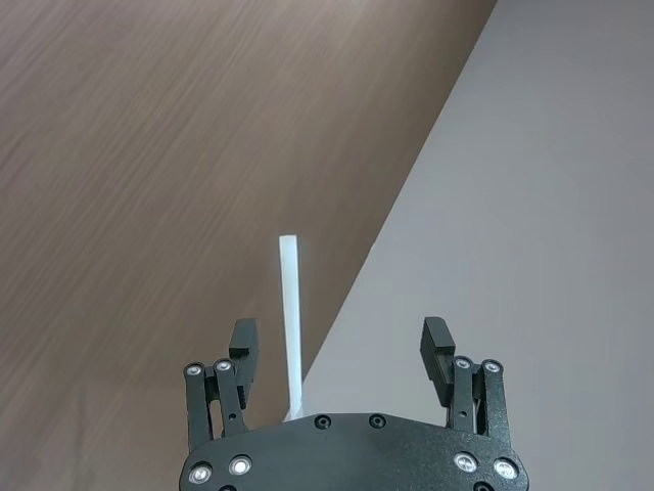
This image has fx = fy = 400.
Input: Need depth of the point at (241, 232) from the camera. Measure in inches. Digits only.
Output: 18.1
Input: How much distance lies between the point at (157, 408) and the point at (241, 232), point to point in inches? Digits only.
Output: 8.8
Input: Which one is farther, camera-wise: the point at (157, 408) or the point at (30, 404)?
Output: point at (157, 408)
Input: Is the distance from the camera to the point at (50, 364) greater than the distance to the point at (44, 95)?
Output: Yes
Input: Under 30 inches from the camera, the point at (204, 295)?
Output: Yes
